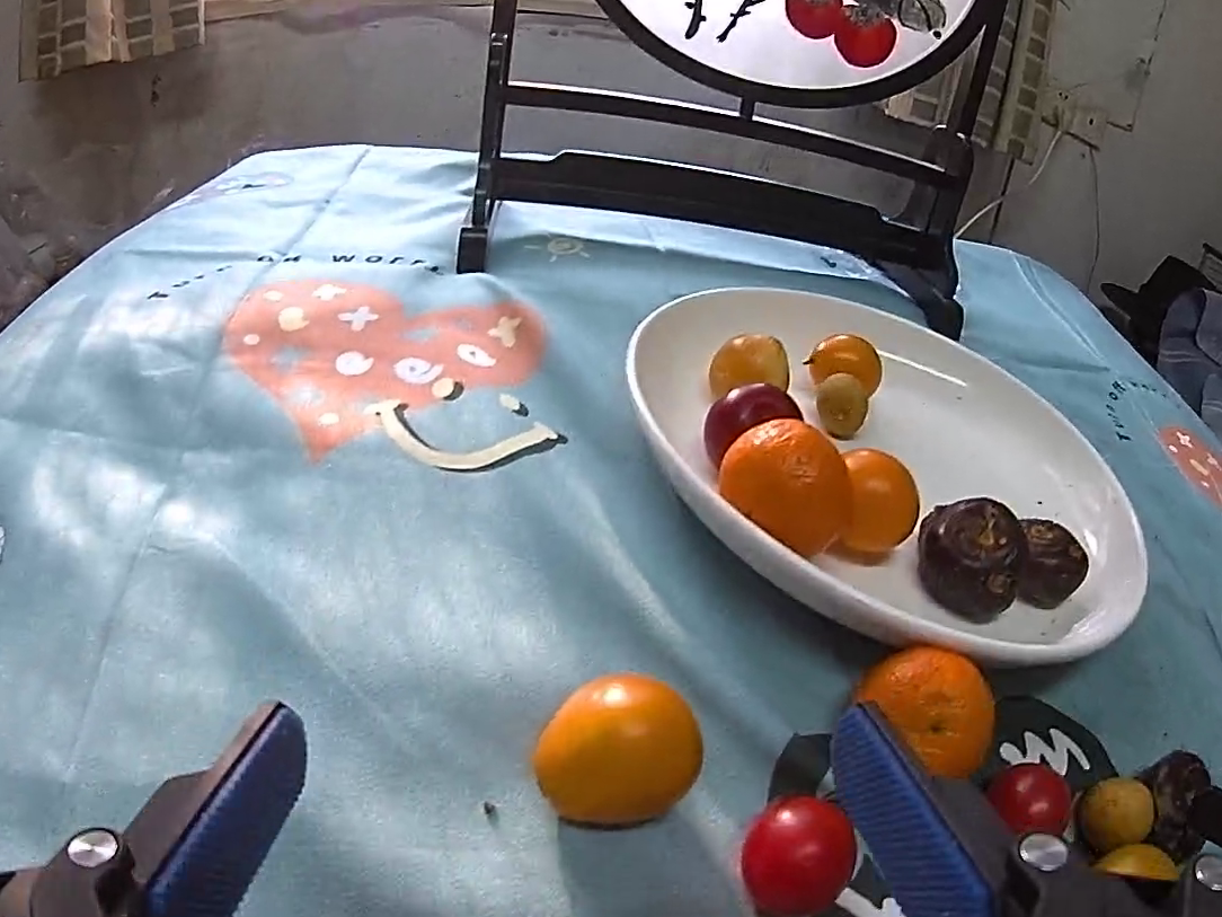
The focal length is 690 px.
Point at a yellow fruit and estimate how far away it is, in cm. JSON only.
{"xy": [619, 756], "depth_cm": 15.5}
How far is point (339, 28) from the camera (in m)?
0.841
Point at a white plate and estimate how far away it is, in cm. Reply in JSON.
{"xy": [970, 430], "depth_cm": 33.7}
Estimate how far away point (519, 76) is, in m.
0.913
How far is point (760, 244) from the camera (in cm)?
51.5
